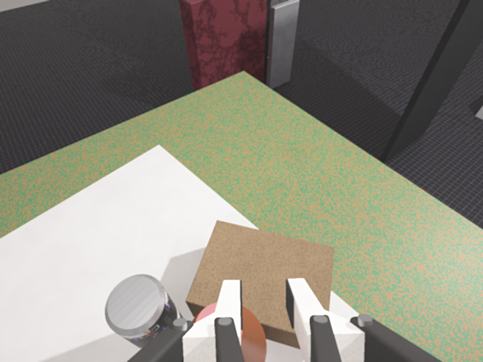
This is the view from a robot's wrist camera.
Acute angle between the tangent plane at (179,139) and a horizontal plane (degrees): 0
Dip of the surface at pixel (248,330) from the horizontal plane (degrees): 63
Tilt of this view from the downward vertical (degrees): 39
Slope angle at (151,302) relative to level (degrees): 0
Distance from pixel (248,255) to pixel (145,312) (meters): 0.141
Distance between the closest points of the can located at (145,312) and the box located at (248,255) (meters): 0.011
